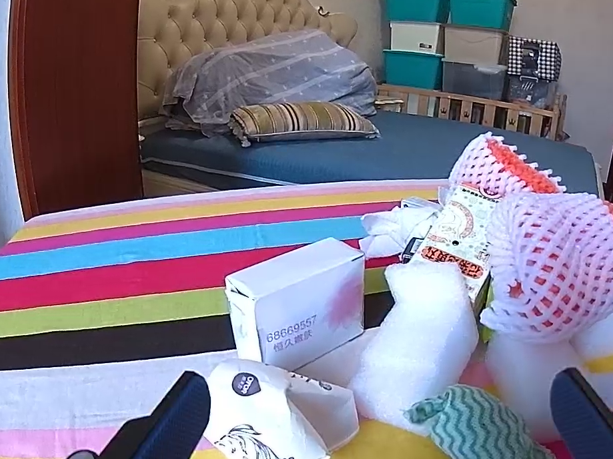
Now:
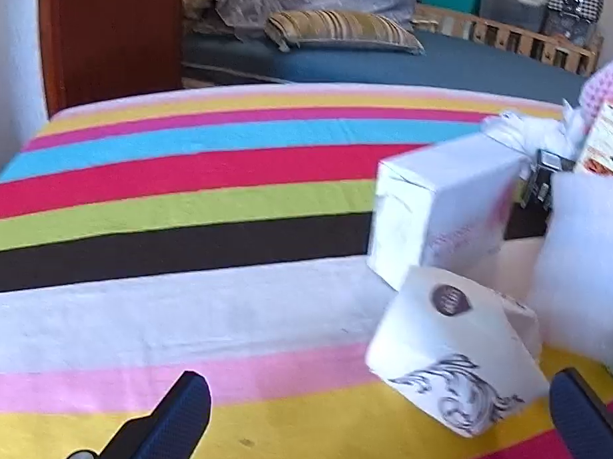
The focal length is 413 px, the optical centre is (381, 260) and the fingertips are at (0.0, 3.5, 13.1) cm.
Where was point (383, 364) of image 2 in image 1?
[206, 431]
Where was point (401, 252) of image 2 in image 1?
[248, 347]
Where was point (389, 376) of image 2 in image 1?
[213, 440]
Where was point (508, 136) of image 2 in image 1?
[388, 228]
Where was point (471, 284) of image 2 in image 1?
[272, 371]
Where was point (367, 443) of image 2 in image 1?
out of view
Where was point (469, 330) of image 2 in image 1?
[257, 406]
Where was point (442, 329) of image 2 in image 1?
[238, 406]
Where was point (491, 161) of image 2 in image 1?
[322, 265]
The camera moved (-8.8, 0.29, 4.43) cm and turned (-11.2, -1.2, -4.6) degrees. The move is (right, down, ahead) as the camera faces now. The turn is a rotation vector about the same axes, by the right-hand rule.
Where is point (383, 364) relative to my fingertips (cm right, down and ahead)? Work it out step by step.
Same point in image 1: (206, 431)
Lens distortion: too large to triangulate
Depth by eye ≈ 14.5 cm
Right of the camera = (x − centre x) × depth / focal length = (383 − 381) × 14.5 / 413 = 0.1 cm
Down from the camera = (y − centre y) × depth / focal length = (364 − 260) × 14.5 / 413 = 3.7 cm
Offset = (right, down, depth) − fingertips = (0.1, 3.7, 14.5) − (0.0, 3.5, 13.1) = (0.1, 0.2, 1.4) cm
Between the fingers? maybe
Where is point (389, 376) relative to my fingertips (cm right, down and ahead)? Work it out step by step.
Same point in image 1: (213, 440)
Lens distortion: too large to triangulate
Depth by eye ≈ 14.6 cm
Right of the camera = (x − centre x) × depth / focal length = (389 − 381) × 14.6 / 413 = 0.3 cm
Down from the camera = (y − centre y) × depth / focal length = (376 − 260) × 14.6 / 413 = 4.1 cm
Offset = (right, down, depth) − fingertips = (0.3, 4.1, 14.6) − (0.0, 3.5, 13.1) = (0.3, 0.6, 1.5) cm
Between the fingers? maybe
